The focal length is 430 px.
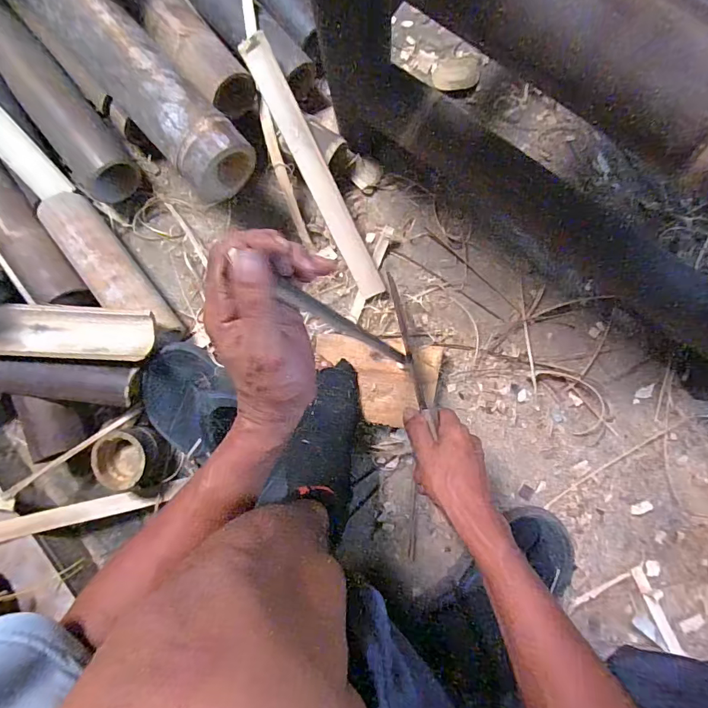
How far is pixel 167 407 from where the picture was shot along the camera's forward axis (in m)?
0.579

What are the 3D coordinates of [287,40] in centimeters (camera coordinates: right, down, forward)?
(-8.9, -42.1, 57.7)

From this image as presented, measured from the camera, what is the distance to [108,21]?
492mm

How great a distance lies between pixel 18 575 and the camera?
563 millimetres

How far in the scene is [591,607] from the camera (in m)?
0.575

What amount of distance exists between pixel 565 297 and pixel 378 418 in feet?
1.001

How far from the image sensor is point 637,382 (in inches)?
22.66

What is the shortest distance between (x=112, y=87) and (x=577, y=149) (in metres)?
0.605

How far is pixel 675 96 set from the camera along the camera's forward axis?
290mm

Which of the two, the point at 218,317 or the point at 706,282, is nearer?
the point at 218,317

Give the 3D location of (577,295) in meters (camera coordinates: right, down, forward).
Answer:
(0.305, -0.080, 0.587)

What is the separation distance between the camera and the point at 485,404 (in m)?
0.598

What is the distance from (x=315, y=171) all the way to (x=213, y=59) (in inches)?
6.72

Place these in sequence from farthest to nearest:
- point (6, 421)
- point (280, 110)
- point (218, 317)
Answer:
point (6, 421)
point (280, 110)
point (218, 317)

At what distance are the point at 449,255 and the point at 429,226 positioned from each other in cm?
5.0

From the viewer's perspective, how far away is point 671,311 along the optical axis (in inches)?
22.42

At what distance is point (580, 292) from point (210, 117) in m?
0.516

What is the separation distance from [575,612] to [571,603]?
0.012 metres

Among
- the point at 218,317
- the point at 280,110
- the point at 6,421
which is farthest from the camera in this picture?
the point at 6,421

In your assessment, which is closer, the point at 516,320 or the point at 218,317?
the point at 218,317

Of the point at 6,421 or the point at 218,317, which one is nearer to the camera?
the point at 218,317

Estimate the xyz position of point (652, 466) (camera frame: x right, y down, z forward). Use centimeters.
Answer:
(39.9, 15.0, 57.6)

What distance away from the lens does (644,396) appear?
1.883ft
